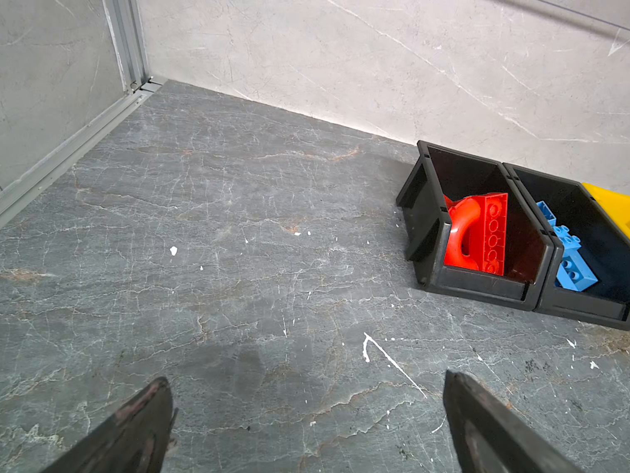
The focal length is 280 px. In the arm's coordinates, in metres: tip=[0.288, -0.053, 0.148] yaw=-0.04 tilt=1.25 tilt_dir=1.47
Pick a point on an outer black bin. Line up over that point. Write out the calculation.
Outer black bin: pixel (450, 173)
Spot straight below the gripper: (269, 467)
Error right in the picture ~ 0.209 m
Error up in the picture ~ 0.294 m
Picture right, in the arm's axes = (cos(yaw), sin(yaw)) = (cos(-0.04), sin(-0.04)) = (0.999, -0.040)
Picture up, in the arm's axes = (-sin(yaw), cos(yaw)) = (0.040, 0.999)
Move = error right * picture right + error up * picture up = 0.209 * (0.999, -0.040) + 0.294 * (0.040, 0.999) = (0.221, 0.285) m
Goal = tip + move = (0.288, -0.053) + (0.221, 0.285) = (0.509, 0.232) m
Distance to move = sqrt(0.221**2 + 0.285**2) = 0.361 m
Lined up before moving (within 0.02 m)? 0.361 >= 0.02, so no
